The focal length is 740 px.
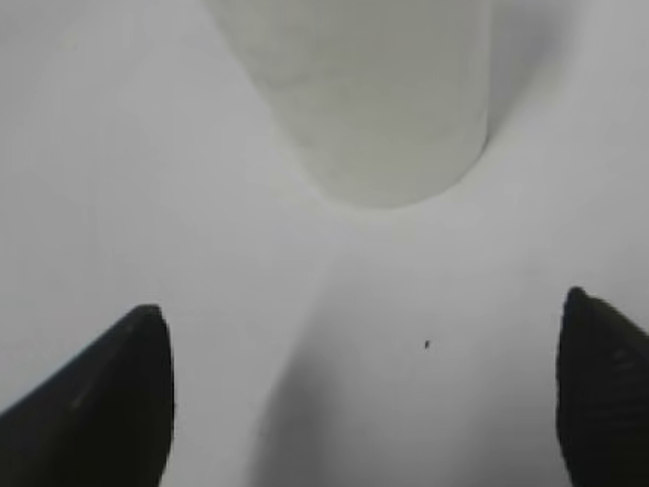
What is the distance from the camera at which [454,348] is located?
163 mm

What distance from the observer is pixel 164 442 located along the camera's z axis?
11.8 cm

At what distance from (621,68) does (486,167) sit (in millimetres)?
51

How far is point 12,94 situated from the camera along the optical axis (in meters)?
0.267

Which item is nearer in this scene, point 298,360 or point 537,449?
point 537,449

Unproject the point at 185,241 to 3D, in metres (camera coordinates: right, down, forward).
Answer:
(-0.037, -0.001, 0.203)

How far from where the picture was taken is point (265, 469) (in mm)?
159

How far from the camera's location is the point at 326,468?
155mm

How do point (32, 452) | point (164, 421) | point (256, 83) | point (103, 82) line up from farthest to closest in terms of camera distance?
1. point (103, 82)
2. point (256, 83)
3. point (164, 421)
4. point (32, 452)

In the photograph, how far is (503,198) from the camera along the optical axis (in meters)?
0.184

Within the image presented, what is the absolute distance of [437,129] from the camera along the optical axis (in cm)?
17.1

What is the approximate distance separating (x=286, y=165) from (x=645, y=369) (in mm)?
135

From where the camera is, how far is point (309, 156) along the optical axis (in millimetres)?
184

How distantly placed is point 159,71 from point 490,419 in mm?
165

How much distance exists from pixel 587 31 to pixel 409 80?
90mm

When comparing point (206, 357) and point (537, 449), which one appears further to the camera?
point (206, 357)

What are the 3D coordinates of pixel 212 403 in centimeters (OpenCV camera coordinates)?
(-2.5, 3.5, 17.1)

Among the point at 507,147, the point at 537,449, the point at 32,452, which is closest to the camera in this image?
the point at 32,452

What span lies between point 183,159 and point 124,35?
0.078 m

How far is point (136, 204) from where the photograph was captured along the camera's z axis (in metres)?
0.217

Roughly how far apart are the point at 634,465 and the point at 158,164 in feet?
0.547

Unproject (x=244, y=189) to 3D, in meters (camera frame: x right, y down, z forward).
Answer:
(-0.022, -0.015, 0.210)

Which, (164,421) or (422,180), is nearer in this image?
(164,421)
